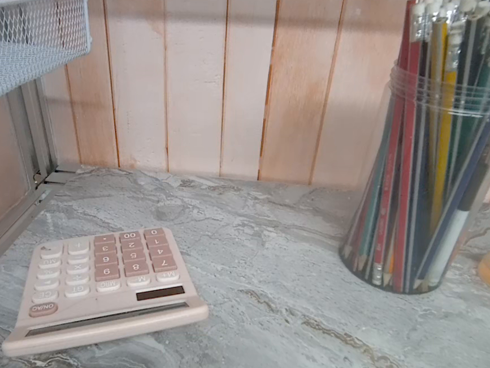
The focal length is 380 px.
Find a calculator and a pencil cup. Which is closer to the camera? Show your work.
Calculator: at (108, 287), depth ≈ 28.0 cm
Pencil cup: at (447, 122), depth ≈ 24.0 cm
Compare the depths: 24.0 < 28.0
Answer: pencil cup
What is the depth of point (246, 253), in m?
0.35
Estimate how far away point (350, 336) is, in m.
0.28
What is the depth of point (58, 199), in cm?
43.2
